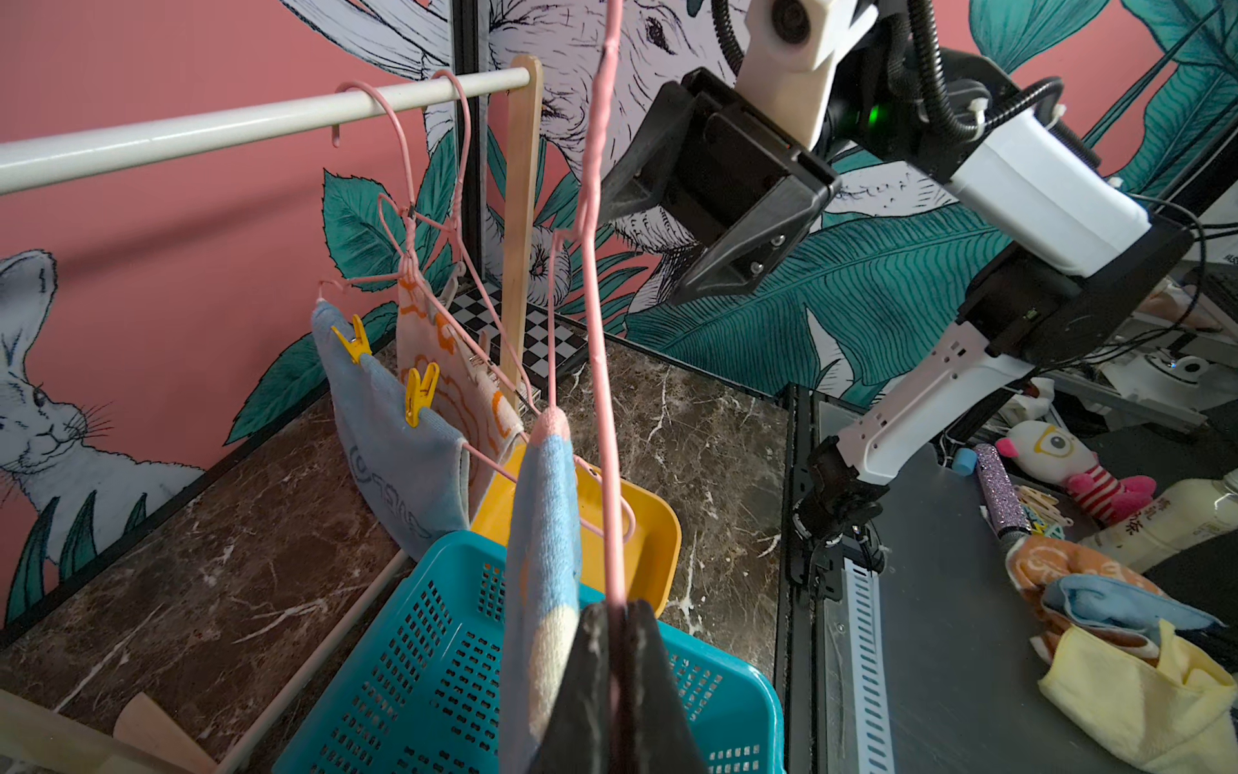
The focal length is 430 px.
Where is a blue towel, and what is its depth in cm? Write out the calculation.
Pixel: (406, 463)
Opposite edges: (314, 310), (453, 530)
Size in pixels = √((453 - 314)² + (530 - 310)²) = 260 px
Real size ≈ 24.2 cm
Distance from the camera = focal length × real size / size in pixels = 430 × 24.2 / 260 = 40.0 cm
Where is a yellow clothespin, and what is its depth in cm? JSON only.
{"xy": [358, 347], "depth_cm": 41.0}
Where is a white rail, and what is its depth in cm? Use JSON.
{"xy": [135, 138], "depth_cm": 17.0}
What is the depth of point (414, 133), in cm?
72.8
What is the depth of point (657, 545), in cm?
56.3
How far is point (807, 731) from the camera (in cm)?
47.0
